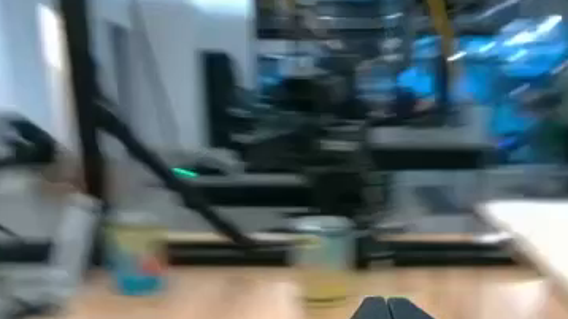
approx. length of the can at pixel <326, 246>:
103 mm
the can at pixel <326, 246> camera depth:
606 mm
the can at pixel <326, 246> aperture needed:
71 mm
